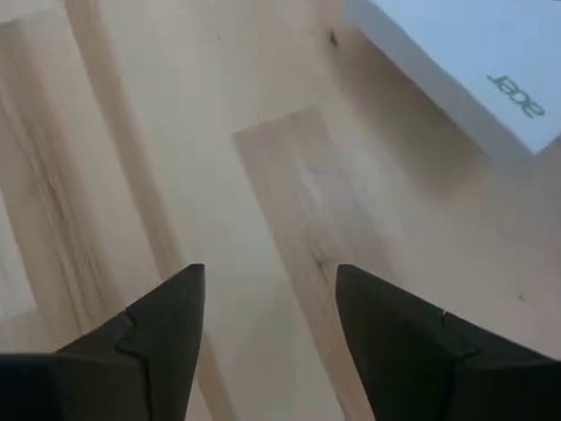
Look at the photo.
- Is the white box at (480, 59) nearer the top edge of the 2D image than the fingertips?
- Yes
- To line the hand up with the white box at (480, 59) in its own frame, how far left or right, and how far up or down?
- Right by 6.9 centimeters, up by 6.0 centimeters
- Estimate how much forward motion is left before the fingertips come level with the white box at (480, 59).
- 3.6 centimeters
